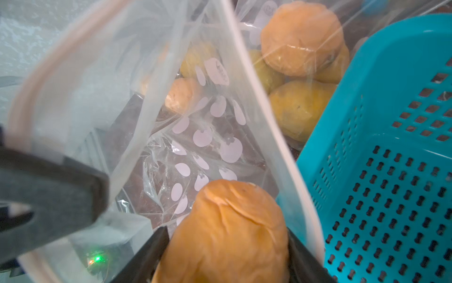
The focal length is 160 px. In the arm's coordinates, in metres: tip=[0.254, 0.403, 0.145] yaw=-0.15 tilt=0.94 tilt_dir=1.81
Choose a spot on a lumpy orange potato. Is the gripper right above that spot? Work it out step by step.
Lumpy orange potato: pixel (229, 227)
Going straight down, the gripper lands at: (221, 233)
Gap right in the image ≈ 0.015 m
Gap up in the image ≈ 0.005 m
Image right, in the arm's axes = (cos(yaw), sin(yaw)) = (cos(-0.15), sin(-0.15)) = (0.989, -0.149)
Image up, in the arm's axes = (-sin(yaw), cos(yaw)) = (0.149, 0.989)
Move = gap right · image right + gap up · image up = 0.015 · (0.989, -0.149) + 0.005 · (0.149, 0.989) = (0.016, 0.003) m
New position = tip + move = (0.254, 0.403) + (0.016, 0.003) = (0.270, 0.406) m
Distance to move = √(0.016² + 0.003²) = 0.016 m
Lined up (within 0.02 m)? 0.016 < 0.02, so yes
